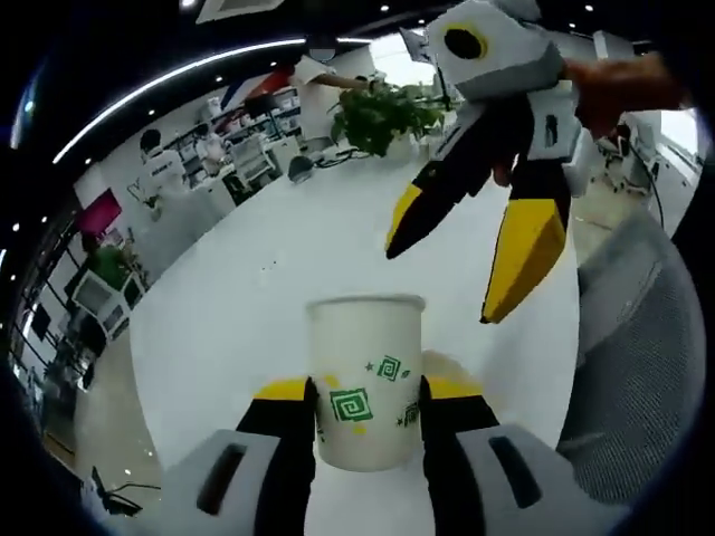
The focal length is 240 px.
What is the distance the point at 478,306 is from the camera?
306mm

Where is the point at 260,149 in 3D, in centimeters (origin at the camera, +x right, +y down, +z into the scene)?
(-127.5, -147.1, 247.7)

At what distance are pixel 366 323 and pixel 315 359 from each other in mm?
31

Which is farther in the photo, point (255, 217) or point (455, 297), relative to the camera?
point (255, 217)

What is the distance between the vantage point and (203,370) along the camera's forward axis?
33.6cm

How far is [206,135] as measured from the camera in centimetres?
274.6

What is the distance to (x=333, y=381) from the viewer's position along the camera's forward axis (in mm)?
90

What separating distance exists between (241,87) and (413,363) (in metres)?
6.105

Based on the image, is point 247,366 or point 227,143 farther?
point 227,143

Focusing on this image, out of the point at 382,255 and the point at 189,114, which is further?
the point at 189,114

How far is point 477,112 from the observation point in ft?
0.401

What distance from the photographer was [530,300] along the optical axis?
283 millimetres

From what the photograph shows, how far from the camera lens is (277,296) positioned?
16.97 inches

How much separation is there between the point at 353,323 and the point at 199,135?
5234mm

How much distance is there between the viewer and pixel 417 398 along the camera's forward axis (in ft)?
0.305

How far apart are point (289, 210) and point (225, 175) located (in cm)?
227.8

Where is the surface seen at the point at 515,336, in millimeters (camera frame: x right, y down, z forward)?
(201, 92, 255)

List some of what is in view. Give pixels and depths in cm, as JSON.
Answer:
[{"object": "white table", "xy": [235, 302], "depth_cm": 45.4}]
